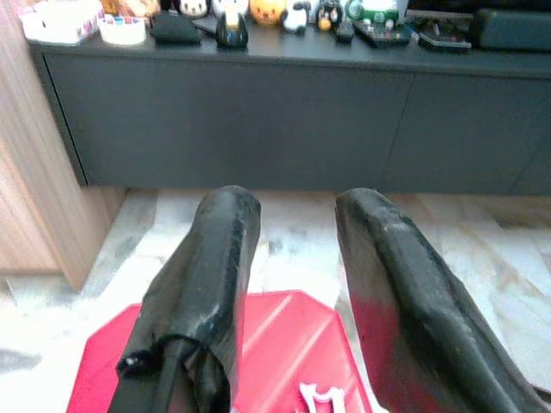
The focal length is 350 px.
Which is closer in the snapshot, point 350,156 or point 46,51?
point 46,51

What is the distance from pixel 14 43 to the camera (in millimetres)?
659

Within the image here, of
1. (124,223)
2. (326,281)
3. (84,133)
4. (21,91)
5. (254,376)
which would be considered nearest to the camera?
(254,376)

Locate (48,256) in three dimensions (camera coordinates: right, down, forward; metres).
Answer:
(-0.524, 0.137, 0.809)

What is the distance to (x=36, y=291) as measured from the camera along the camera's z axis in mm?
885

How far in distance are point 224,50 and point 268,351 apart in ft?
2.028

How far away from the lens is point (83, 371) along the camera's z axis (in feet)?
1.052

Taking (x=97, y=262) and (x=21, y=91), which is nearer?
(x=21, y=91)

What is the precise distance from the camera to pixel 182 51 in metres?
0.716

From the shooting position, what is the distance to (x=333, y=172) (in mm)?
895

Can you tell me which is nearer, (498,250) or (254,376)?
(254,376)

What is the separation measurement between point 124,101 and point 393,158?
65.3 cm

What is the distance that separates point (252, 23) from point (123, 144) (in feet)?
1.543

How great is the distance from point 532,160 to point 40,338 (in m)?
1.298

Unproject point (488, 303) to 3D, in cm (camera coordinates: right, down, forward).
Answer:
(59.5, 28.7, 93.1)

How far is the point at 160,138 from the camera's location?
0.816 m

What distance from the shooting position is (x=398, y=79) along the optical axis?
0.754 m

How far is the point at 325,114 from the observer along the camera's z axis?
796 mm

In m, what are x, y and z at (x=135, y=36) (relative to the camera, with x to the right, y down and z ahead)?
(-0.286, -0.341, 0.726)

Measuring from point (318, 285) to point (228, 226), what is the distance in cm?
93.3

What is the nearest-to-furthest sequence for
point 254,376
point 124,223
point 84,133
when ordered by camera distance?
1. point 254,376
2. point 84,133
3. point 124,223

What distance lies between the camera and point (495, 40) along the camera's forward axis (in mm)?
865

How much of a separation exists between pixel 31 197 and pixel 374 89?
0.761 meters
